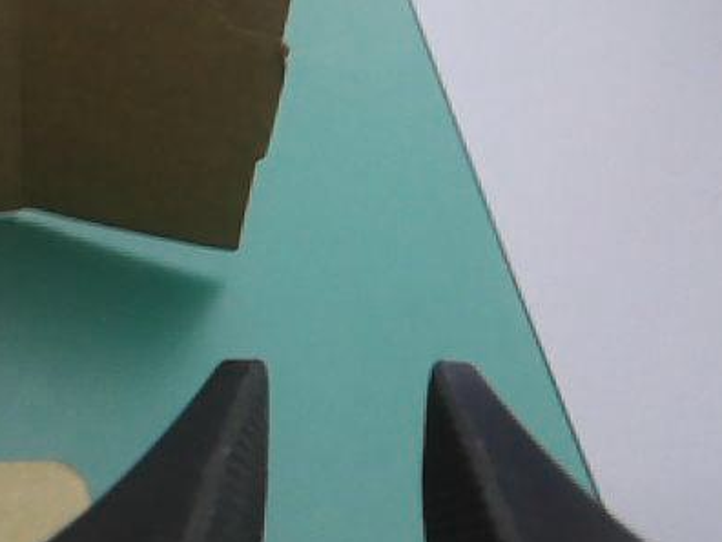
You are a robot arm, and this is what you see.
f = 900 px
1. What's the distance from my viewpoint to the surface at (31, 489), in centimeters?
35.8 cm
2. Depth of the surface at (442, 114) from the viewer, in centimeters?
55.6 cm
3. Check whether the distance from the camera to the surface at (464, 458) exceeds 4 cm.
yep
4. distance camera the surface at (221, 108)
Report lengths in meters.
0.359 m
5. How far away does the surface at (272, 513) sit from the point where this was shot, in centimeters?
38.5 cm
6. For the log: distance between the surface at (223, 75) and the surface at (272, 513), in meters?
0.181 m
